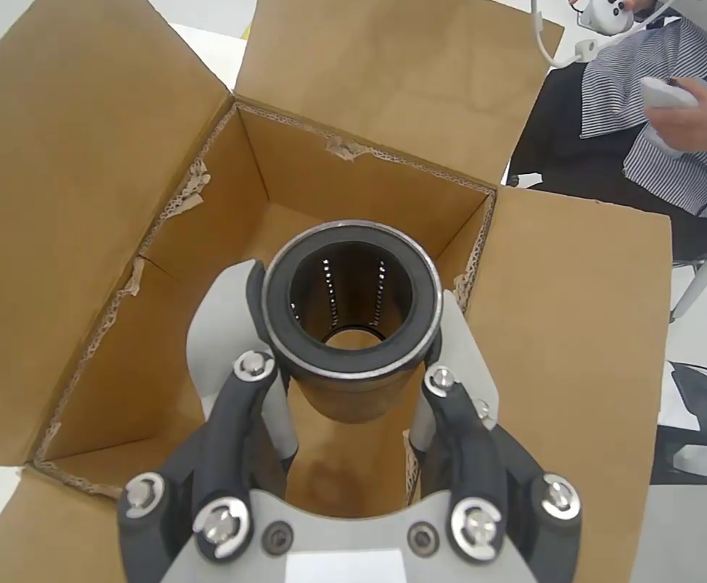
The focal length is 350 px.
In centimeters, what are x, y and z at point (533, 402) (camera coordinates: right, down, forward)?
(10.9, 6.7, 20.4)

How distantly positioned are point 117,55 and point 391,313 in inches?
9.51

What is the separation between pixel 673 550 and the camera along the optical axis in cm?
29.7

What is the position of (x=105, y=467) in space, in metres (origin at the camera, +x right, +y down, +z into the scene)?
(-0.177, 0.125, 0.239)

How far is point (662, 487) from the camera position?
0.33m

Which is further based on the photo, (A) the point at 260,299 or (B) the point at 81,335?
(B) the point at 81,335

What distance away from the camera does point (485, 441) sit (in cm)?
7.7

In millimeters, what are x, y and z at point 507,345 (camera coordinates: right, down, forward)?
(100, 35, 221)

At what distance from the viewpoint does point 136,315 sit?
0.26 meters

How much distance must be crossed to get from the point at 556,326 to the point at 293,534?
0.692 ft

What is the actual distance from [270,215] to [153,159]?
187 millimetres

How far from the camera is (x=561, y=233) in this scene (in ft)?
0.79

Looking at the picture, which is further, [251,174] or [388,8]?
[251,174]

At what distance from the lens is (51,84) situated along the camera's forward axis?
0.19 m

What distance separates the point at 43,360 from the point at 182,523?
0.679 ft

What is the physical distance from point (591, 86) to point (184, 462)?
0.81m

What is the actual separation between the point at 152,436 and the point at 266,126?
31.2cm

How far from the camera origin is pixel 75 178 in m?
0.21

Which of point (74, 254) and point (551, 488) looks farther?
point (74, 254)

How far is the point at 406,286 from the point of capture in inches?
4.22

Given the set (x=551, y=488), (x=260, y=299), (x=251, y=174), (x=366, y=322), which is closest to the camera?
(x=551, y=488)

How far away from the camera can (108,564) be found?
183 millimetres

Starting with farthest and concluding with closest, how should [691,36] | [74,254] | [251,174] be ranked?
[691,36]
[251,174]
[74,254]
